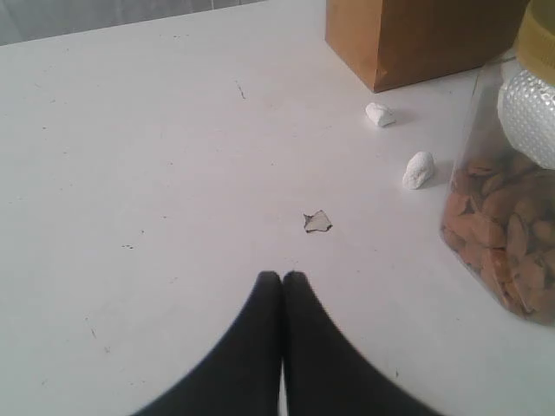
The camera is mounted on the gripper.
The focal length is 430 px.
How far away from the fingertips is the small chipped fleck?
Roughly 7.9 inches
